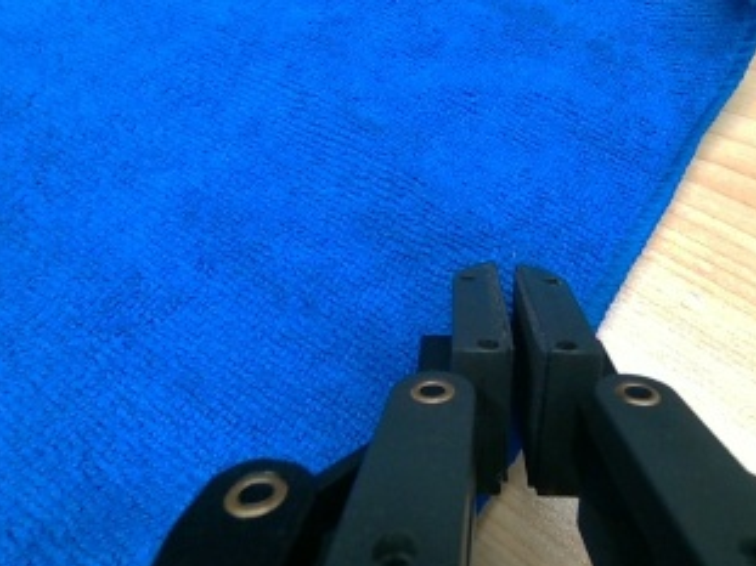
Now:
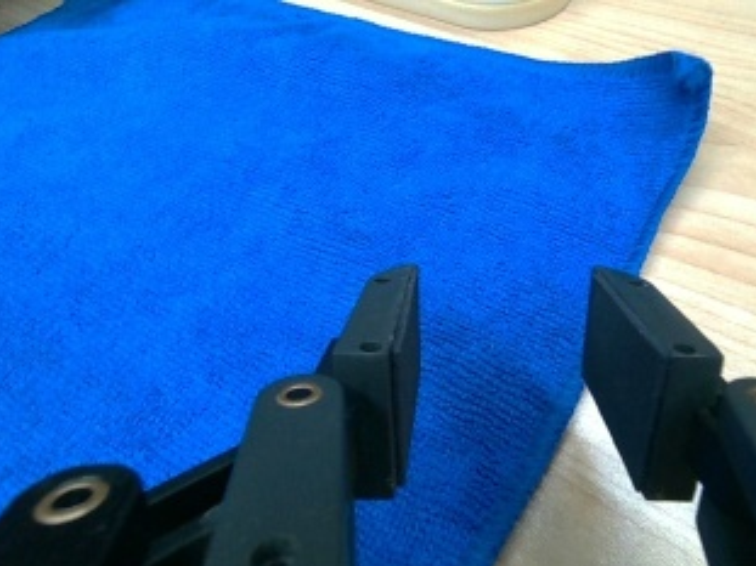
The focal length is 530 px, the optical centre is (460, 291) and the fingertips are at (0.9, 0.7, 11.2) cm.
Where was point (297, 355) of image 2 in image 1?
[299, 250]
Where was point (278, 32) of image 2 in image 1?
out of view
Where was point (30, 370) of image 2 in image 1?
out of view
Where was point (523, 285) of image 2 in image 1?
[549, 195]
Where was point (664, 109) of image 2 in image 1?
[713, 25]
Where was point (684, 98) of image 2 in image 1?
[738, 13]
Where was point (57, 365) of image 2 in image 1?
[20, 237]
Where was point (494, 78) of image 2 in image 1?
out of view
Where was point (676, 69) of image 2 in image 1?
out of view
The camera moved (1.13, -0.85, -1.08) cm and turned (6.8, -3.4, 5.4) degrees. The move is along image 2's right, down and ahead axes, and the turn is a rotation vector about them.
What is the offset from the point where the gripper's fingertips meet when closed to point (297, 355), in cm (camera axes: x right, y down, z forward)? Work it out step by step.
Match in image 1: (299, 250)
Lens distortion: small
Corrected for the turn = (299, 250) rotated by (-6.8, 3.4, -5.4) degrees = (333, 327)
Shift in x = 333 - 297 = 36 px
Pixels from centre = 333 - 460 = -127 px
Depth = (focal length * move right - pixels from centre * move ahead) / shift = (530 * 1.13 - (-127) * (-1.08)) / 36 = (598.9 - 137.16) / 36 = 461.74 / 36 = 12.8 cm
Right of the camera = (x - centre x) * depth / focal length = (297 - 460) * 12.8 / 530 = -3.9 cm
Down from the camera = (y - centre y) * depth / focal length = (355 - 291) * 12.8 / 530 = 1.5 cm
From the fingertips = (right, down, depth) - fingertips = (-3.9, 1.5, 12.8) - (0.9, 0.7, 11.2) = (-4.8, 0.8, 1.6) cm
Is that point where the fingertips would close? maybe
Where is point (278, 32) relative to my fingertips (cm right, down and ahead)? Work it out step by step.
Match in image 1: out of view, so can't triangulate
Depth ≈ 22.4 cm
Right of the camera = (x - centre x) * depth / focal length = (278 - 460) * 22.4 / 530 = -7.7 cm
Down from the camera = (y - centre y) * depth / focal length = (32 - 291) * 22.4 / 530 = -10.9 cm
From the fingertips = (right, down, depth) - fingertips = (-7.7, -10.9, 22.4) - (0.9, 0.7, 11.2) = (-8.6, -11.6, 11.2) cm
Is that point where the fingertips would close? no
